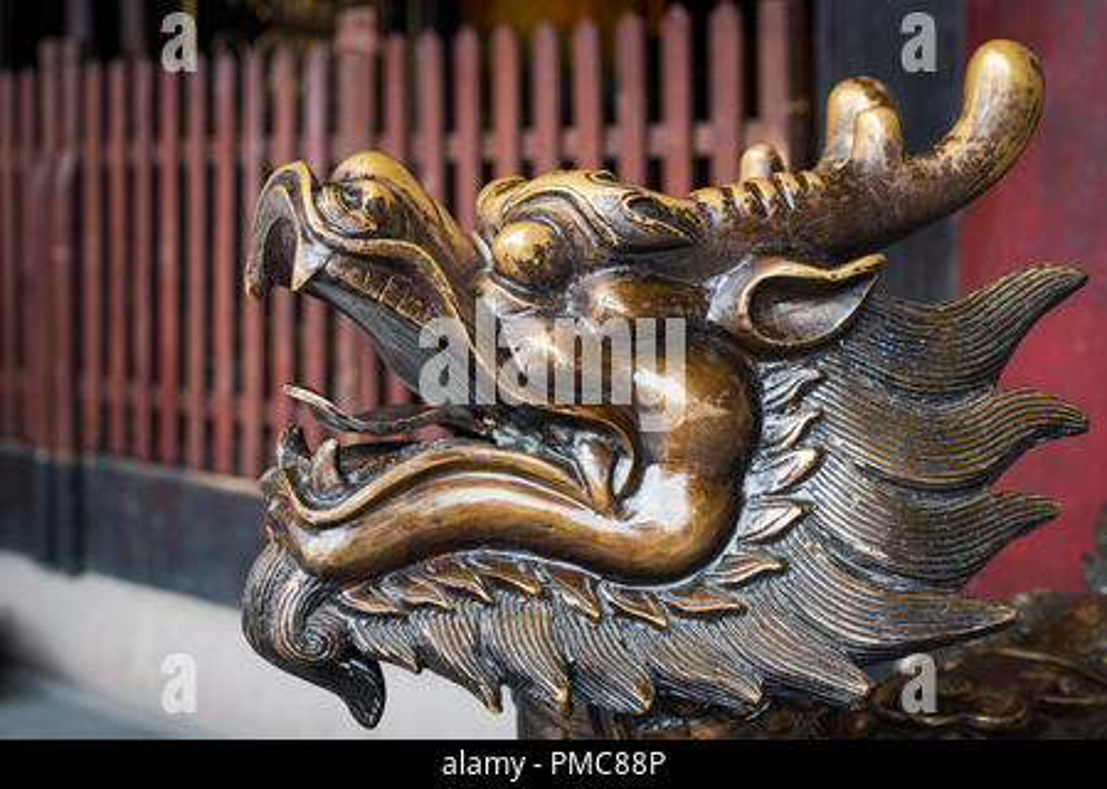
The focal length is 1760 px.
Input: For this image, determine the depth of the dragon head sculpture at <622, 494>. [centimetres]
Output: 82.7 centimetres
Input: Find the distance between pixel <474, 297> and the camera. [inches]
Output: 32.8 inches
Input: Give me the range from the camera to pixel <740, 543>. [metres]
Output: 0.837 metres
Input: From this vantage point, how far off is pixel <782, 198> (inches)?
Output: 33.0 inches
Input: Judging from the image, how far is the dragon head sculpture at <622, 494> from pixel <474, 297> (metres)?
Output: 0.117 metres
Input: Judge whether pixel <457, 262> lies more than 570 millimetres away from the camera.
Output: yes
